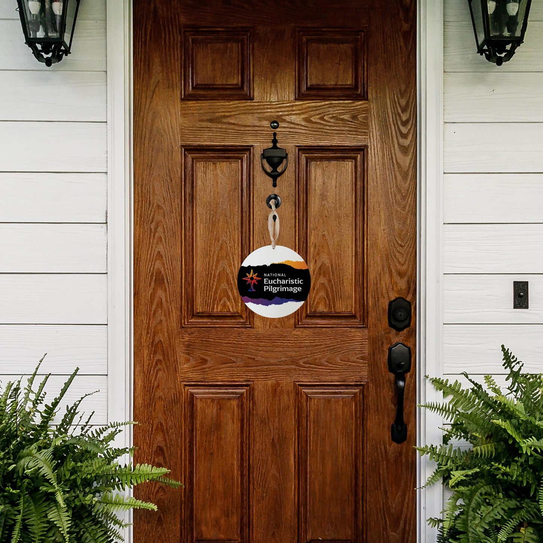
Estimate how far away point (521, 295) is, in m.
1.519
